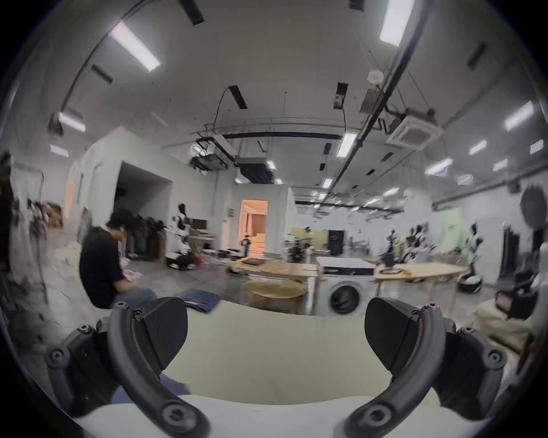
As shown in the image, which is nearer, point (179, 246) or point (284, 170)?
point (179, 246)

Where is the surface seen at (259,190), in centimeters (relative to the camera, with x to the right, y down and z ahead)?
(-63.9, -125.3, 688.3)

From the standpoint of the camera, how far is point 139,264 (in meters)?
2.978

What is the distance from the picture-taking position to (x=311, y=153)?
7.833 meters

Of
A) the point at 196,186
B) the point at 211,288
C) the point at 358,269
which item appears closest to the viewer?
the point at 358,269

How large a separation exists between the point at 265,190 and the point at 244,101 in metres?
3.691

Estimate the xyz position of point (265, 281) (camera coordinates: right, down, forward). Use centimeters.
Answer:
(-12.4, 86.3, 216.0)

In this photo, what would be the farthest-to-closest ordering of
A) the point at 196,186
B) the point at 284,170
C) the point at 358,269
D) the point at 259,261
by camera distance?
1. the point at 284,170
2. the point at 196,186
3. the point at 259,261
4. the point at 358,269

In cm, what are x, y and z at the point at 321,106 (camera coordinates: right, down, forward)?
(159.0, -379.6, 447.4)

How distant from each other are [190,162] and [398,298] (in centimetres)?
753.6

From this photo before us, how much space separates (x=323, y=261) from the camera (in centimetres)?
173.7

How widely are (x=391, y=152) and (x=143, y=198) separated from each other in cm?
1076.0

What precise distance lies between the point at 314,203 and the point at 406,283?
6.019 m

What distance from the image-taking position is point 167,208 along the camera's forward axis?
4347 mm

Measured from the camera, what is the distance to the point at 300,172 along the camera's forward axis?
8724 millimetres

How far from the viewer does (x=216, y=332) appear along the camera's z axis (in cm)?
70.5

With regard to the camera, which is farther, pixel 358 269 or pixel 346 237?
pixel 346 237

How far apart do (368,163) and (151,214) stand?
10310 mm

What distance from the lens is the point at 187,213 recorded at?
516.4cm

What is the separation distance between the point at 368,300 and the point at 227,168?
6498 mm

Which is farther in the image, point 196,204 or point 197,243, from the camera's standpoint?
point 196,204

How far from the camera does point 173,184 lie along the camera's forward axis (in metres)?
4.469

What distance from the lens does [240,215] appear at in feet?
22.576
